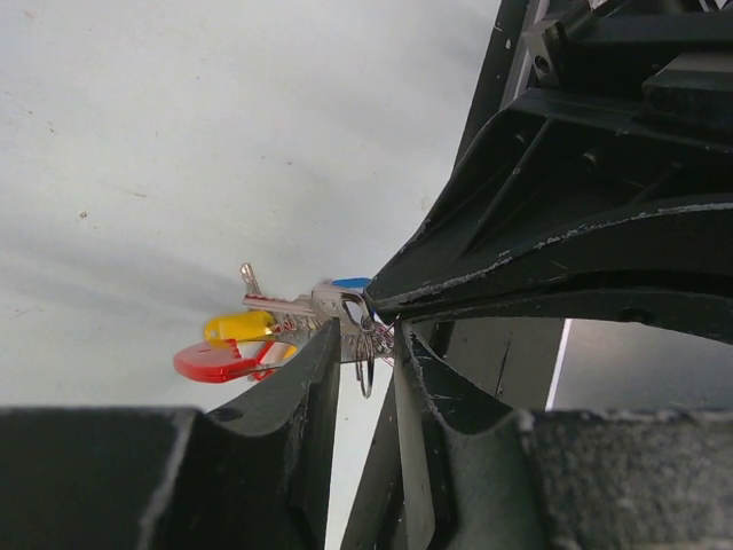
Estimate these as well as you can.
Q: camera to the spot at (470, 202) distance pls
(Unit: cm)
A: About 14.9 centimetres.
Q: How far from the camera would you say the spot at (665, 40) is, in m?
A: About 0.099 metres.
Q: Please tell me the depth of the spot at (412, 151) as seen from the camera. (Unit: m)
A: About 0.390 metres.
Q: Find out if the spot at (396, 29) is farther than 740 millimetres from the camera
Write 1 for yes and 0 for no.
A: 0
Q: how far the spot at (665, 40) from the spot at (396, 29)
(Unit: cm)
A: About 34.0 centimetres.
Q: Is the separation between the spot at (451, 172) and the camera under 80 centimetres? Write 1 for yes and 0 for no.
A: 1
